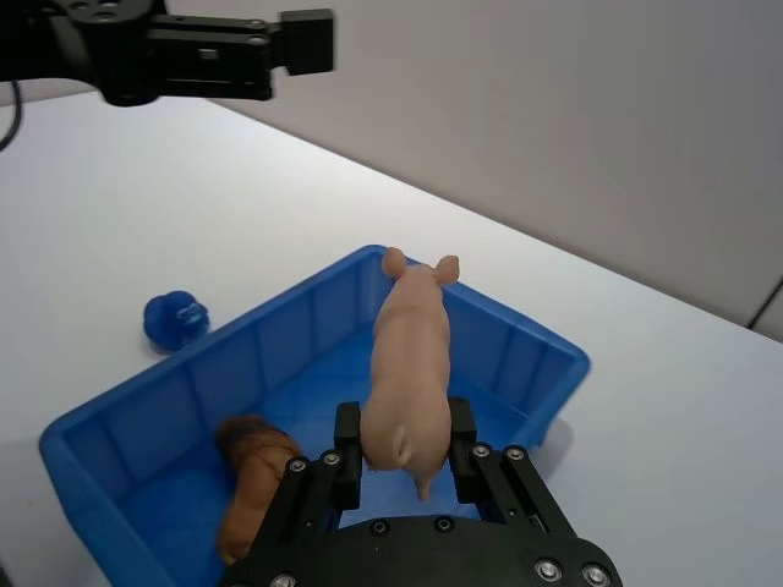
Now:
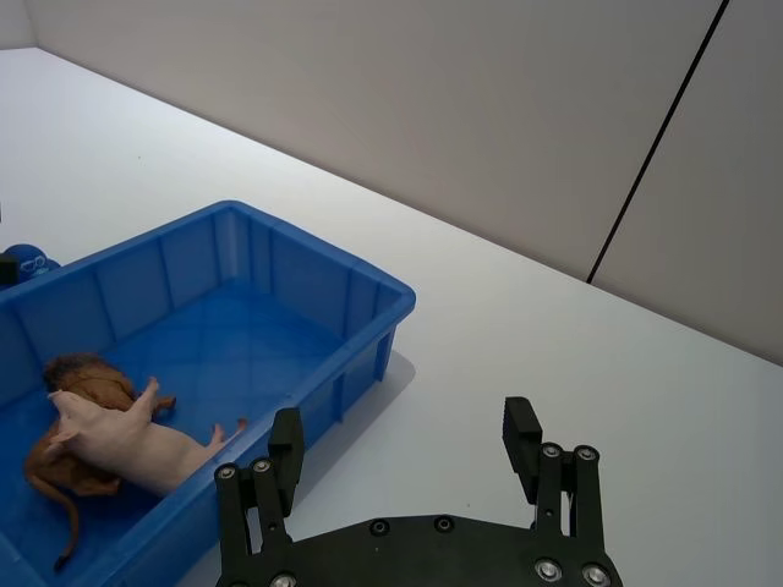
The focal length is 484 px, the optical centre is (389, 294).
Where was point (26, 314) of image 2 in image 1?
[196, 373]
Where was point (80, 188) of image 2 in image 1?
[211, 222]
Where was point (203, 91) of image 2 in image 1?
[318, 117]
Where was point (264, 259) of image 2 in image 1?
hidden
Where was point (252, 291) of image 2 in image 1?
hidden
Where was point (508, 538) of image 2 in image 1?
on the gripper
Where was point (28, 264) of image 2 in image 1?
[184, 312]
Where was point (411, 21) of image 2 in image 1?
[552, 44]
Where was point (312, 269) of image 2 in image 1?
[465, 321]
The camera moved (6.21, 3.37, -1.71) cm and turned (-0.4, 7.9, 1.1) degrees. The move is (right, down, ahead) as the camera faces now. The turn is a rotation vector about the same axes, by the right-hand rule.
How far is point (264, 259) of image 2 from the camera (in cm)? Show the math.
In image 1: hidden, so can't triangulate
Depth ≈ 37.5 cm
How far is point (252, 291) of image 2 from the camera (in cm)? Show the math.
In image 1: hidden, so can't triangulate
Depth ≈ 39.4 cm
